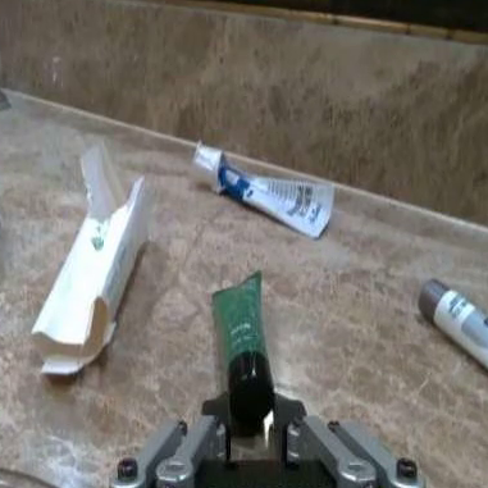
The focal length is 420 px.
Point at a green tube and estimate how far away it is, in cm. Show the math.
Position in the image: (236, 305)
Edges: (220, 356), (265, 350)
Size in pixels = √((265 - 220)² + (356 - 350)²) = 45 px
True size ≈ 2.6 cm
Depth = focal length · true size / size in pixels = 420 · 2.6 / 45 = 24.3 cm
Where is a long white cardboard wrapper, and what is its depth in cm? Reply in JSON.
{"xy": [74, 327], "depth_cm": 25.0}
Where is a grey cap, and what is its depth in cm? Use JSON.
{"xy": [433, 290], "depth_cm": 28.8}
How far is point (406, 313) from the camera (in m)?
0.299
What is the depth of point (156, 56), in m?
0.522
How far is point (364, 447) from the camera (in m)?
0.147
